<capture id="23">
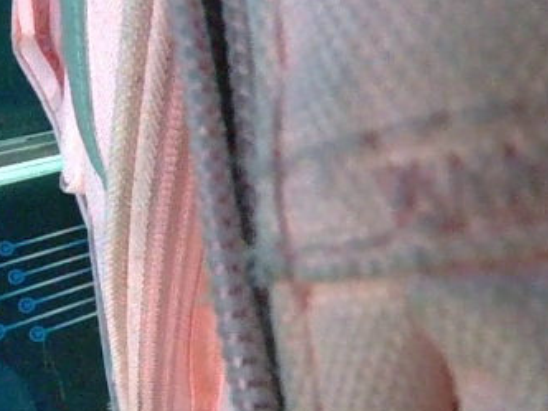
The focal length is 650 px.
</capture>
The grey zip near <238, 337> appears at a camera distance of 2.3 inches.
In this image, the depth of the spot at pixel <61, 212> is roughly 32.8 inches.
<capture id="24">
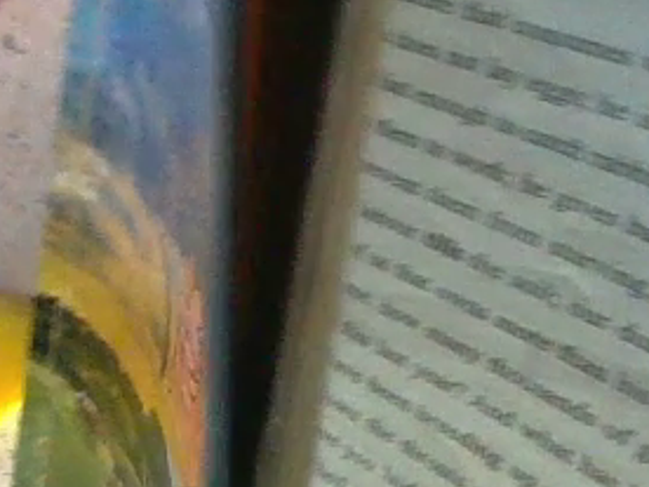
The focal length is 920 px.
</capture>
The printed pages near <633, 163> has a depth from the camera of 4.9 inches.
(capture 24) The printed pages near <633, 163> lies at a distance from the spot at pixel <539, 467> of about 1.8 inches.
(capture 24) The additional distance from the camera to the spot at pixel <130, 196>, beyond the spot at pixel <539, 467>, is 0.9 inches.
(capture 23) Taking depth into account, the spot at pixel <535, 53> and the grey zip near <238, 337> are 1.4 inches apart.
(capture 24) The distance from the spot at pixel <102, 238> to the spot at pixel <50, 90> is 1.5 inches.
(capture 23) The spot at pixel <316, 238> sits 2.2 inches from the camera.
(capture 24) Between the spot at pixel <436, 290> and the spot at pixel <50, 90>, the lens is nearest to the spot at pixel <436, 290>.
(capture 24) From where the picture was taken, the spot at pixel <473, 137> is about 5.3 inches away.
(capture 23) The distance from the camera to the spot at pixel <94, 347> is 30.9 inches.
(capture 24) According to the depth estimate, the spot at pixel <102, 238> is 6.7 inches from the camera.
